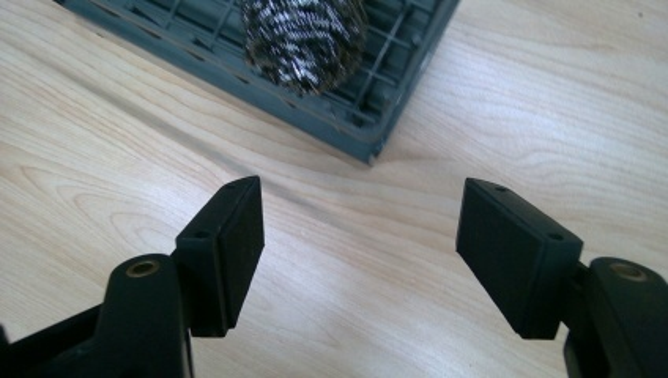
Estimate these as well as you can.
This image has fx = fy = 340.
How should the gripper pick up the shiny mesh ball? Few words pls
Gentle pinch around its sides

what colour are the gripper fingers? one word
Black

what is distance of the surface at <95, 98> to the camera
It's roughly 23.1 centimetres from the lens.

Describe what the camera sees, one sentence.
An open two-finger gripper over a light wood-grain surface, with a shiny metallic scrubber in a dark grid-bottomed tray at the top of the view.

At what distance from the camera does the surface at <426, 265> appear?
That's 20.7 centimetres.

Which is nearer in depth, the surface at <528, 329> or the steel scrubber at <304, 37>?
The surface at <528, 329> sits closer.

